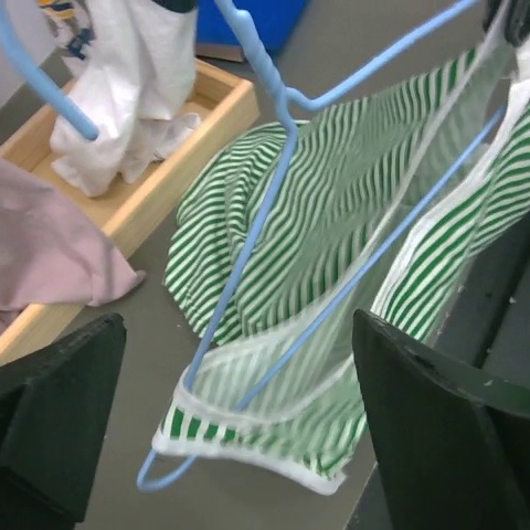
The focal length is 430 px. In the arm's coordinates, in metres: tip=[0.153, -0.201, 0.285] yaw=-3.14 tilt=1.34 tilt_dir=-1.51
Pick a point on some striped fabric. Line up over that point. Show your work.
Striped fabric: at (349, 190)
Going straight down, the gripper lands at: (312, 420)
Gap right in the image ~ 0.054 m
Gap up in the image ~ 0.194 m
Image right, in the arm's axes = (cos(yaw), sin(yaw)) = (cos(-3.14), sin(-3.14)) = (-1.000, -0.002)
Image up, in the arm's axes = (-sin(yaw), cos(yaw)) = (0.002, -1.000)
Move = gap right * image right + gap up * image up = 0.054 * (-1.000, -0.002) + 0.194 * (0.002, -1.000) = (-0.054, -0.194) m
New position = tip + move = (0.153, -0.201) + (-0.054, -0.194) = (0.099, -0.395) m
Distance to move = sqrt((-0.054)**2 + (-0.194)**2) = 0.201 m
Already lined up (within 0.02 m)? 0.201 >= 0.02, so no
